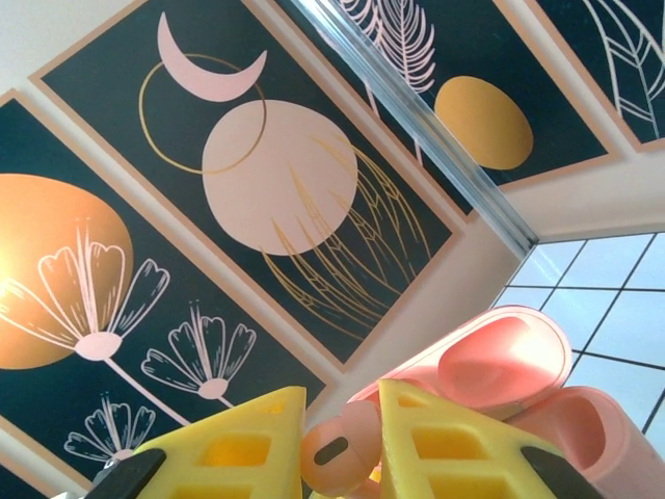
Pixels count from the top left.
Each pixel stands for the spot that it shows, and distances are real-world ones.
A straight line from point (x=246, y=16) to point (x=123, y=216) would be thirty-seven centimetres long.
Measured from the camera, point (x=123, y=216) is fifty-nine centimetres away.
In camera coordinates, point (x=185, y=409) has a depth of sixty centimetres.
Depth-wise, point (x=331, y=101) exceeds point (x=527, y=90) by fourteen centimetres.
Point (x=568, y=51) has a depth from the camera of forty-seven centimetres.
